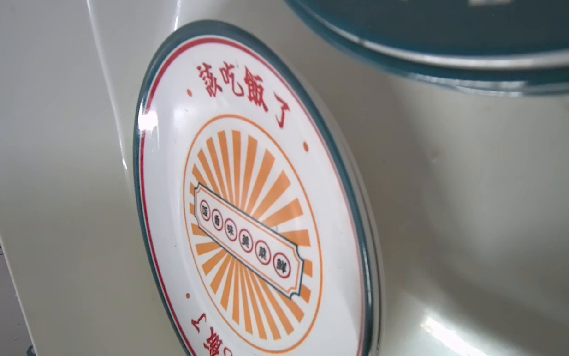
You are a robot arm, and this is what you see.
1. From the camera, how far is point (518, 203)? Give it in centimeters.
7.2 centimeters
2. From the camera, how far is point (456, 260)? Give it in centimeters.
8.7 centimeters
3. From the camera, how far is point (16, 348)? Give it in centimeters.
70.0 centimeters
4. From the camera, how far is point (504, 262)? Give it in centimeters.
7.6 centimeters
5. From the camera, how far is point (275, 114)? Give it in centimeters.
12.0 centimeters
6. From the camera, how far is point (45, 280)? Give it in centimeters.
22.3 centimeters
